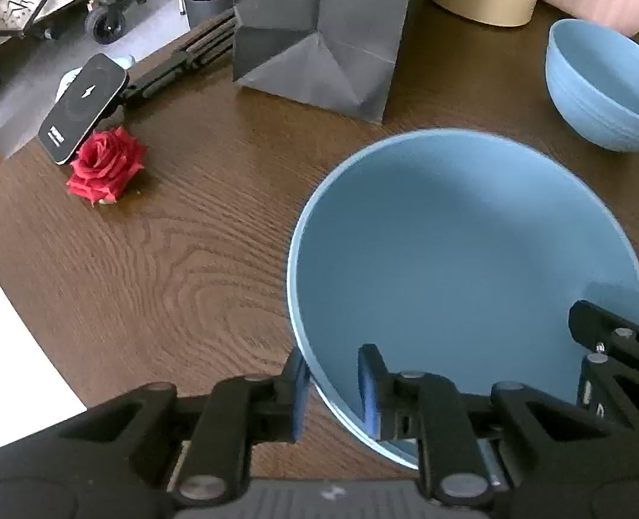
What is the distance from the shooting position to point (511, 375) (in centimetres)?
18.5

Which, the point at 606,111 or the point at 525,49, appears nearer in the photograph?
the point at 606,111

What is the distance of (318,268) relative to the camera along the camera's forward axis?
0.172 meters

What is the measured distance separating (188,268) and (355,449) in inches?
5.82

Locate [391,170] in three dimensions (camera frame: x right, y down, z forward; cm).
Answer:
(3.1, -3.9, 19.1)

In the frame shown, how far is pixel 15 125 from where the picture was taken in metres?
1.345

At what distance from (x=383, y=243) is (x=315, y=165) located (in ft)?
0.449

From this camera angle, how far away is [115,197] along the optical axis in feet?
0.932

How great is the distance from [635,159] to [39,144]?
0.545m

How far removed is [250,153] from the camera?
1.055ft

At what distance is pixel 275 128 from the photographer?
13.20 inches

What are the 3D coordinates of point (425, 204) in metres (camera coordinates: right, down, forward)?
(0.049, -0.026, 0.204)

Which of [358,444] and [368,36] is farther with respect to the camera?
[368,36]

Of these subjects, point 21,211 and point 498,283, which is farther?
point 21,211

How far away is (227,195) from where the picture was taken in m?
0.303

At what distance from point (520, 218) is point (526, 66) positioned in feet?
0.960

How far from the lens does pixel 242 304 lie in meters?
0.263

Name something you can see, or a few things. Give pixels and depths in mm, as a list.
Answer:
- large blue bowl [458, 261]: 208 mm
- wooden counter [170, 267]: 274 mm
